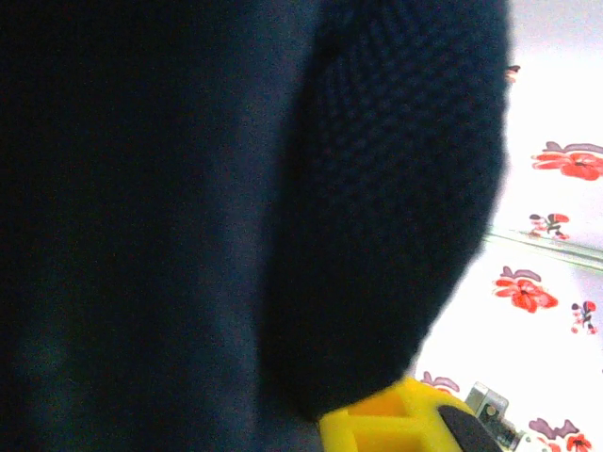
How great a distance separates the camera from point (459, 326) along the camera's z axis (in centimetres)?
76.3

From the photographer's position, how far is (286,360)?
0.060 meters

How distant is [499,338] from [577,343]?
128mm

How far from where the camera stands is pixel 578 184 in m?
0.558

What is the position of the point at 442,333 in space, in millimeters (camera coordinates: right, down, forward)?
(294, 226, 769)

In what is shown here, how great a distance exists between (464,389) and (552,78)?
0.573 metres

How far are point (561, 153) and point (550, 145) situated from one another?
23 mm

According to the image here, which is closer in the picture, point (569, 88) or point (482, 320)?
point (569, 88)

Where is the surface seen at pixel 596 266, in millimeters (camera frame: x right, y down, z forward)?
(570, 80, 707)

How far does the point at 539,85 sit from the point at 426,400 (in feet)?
1.605

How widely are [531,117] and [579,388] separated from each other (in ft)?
1.663

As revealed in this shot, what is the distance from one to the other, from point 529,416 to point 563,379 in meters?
0.094

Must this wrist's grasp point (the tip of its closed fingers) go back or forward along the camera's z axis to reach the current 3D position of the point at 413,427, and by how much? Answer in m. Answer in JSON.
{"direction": "back", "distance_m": 0.038}

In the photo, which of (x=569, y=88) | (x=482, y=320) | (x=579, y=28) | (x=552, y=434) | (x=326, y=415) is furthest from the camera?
(x=482, y=320)

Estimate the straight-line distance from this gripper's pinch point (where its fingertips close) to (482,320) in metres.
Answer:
0.772

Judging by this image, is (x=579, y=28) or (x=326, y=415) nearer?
(x=326, y=415)

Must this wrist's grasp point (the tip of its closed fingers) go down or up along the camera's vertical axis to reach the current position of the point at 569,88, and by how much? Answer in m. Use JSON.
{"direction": "up", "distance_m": 0.186}

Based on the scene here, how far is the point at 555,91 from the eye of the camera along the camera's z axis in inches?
16.91

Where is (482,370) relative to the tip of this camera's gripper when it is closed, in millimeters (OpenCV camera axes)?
(354, 254, 623)

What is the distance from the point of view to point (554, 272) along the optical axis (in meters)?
0.738

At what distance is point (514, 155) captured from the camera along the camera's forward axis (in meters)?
0.561

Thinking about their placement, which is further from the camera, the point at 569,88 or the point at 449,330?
the point at 449,330

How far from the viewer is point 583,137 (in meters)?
0.475

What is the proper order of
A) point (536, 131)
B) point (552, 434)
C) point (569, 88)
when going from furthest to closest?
point (552, 434) > point (536, 131) > point (569, 88)

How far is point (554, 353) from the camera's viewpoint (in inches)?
27.06

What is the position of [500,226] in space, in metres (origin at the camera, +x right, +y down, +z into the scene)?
(0.421, 0.002, 0.778)

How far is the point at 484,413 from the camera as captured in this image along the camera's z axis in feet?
0.767
